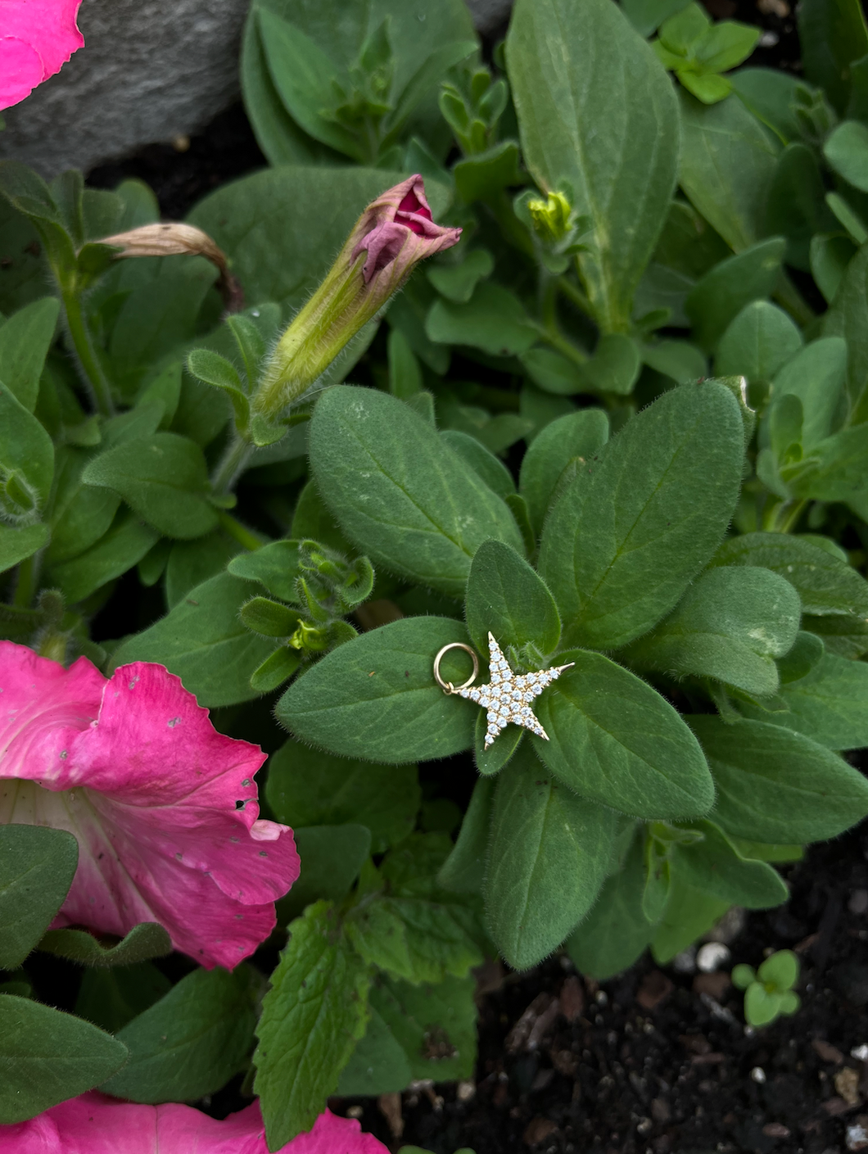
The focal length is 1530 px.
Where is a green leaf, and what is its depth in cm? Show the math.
Location: (643, 516)
Edge pixels: (567, 643), (724, 386)
Apparent span = √((724 − 567)² + (643 − 386)²) = 301 px
Real span ≈ 4.4 cm
Depth = focal length × real span ÷ apparent span = 1530 × 4.4 ÷ 301 = 22.4 cm
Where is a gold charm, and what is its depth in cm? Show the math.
Location: (501, 690)
Edge pixels: (434, 659), (547, 734)
Apparent span = √((547 − 434)² + (734 − 659)²) = 136 px
Real span ≈ 2.0 cm
Depth = focal length × real span ÷ apparent span = 1530 × 2.0 ÷ 136 = 22.5 cm
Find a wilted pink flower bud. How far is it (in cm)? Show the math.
Location: (352, 292)
Edge pixels: (250, 428), (424, 183)
Apparent span = √((424 − 250)² + (428 − 183)²) = 301 px
Real span ≈ 4.5 cm
Depth = focal length × real span ÷ apparent span = 1530 × 4.5 ÷ 301 = 22.9 cm
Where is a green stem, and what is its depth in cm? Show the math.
Location: (87, 351)
Edge pixels: (59, 277), (109, 415)
Apparent span = √((109 − 59)² + (415 − 277)²) = 147 px
Real span ≈ 2.6 cm
Depth = focal length × real span ÷ apparent span = 1530 × 2.6 ÷ 147 = 27.1 cm
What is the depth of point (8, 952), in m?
0.22
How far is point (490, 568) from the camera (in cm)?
21.8
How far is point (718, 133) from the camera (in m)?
0.31
